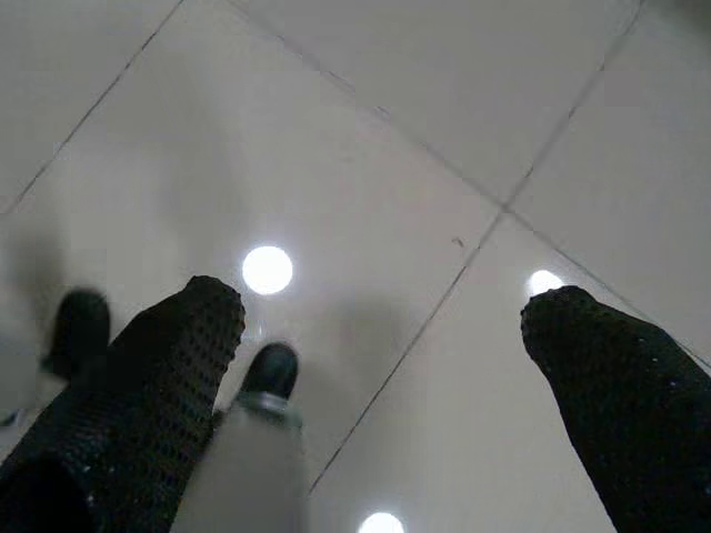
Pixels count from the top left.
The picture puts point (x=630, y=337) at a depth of 2.9 inches.
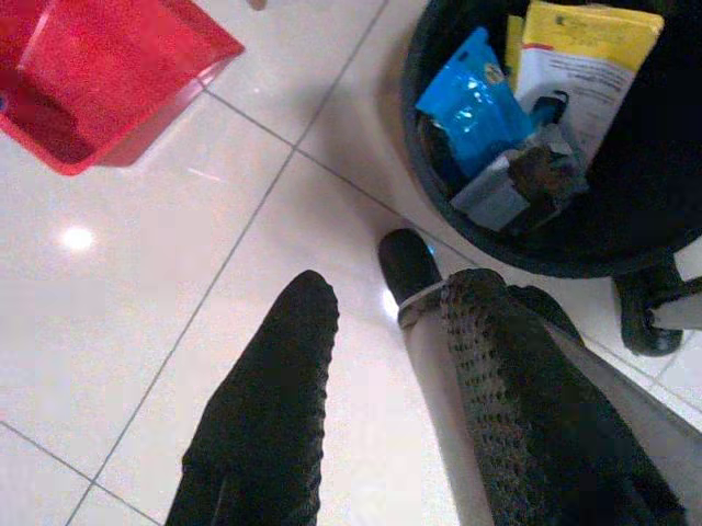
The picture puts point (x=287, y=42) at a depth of 21.6 inches.
